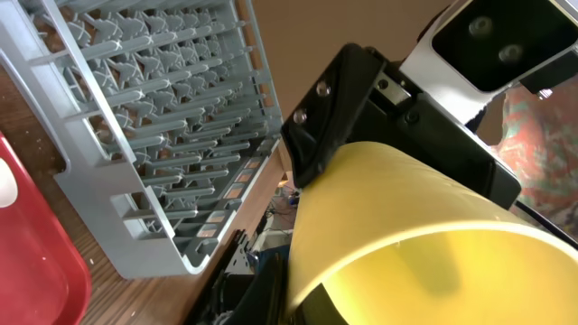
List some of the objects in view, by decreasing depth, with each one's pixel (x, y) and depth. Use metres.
- gray plastic dish rack: [163, 116], 0.435 m
- red tray: [44, 279], 0.281 m

